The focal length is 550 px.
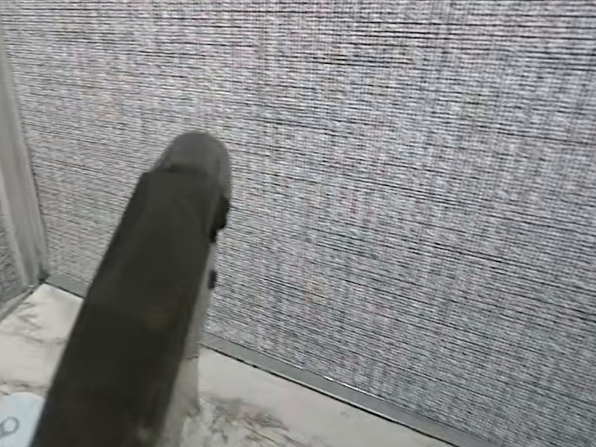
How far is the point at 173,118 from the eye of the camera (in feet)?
2.082

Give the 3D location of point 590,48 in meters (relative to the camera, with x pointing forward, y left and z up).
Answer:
(0.488, -0.192, 0.115)

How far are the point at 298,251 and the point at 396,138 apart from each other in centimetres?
16.2

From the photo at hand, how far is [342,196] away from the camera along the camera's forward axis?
612mm

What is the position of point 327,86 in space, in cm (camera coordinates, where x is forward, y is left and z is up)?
(56.6, -2.1, 12.2)

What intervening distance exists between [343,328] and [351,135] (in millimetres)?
219

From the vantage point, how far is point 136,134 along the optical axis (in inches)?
26.06

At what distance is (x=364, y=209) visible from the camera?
0.611m

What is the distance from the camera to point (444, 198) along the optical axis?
0.579 meters

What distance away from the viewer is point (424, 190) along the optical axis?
581mm

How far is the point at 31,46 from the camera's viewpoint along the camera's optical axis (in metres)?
0.650

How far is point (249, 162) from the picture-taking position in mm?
627

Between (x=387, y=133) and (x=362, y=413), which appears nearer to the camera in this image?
(x=387, y=133)

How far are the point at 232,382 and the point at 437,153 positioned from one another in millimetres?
330

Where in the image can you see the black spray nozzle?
[152, 307]

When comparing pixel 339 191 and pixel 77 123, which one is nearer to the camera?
pixel 339 191

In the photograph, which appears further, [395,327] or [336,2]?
[395,327]

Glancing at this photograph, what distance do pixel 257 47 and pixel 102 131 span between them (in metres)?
0.235
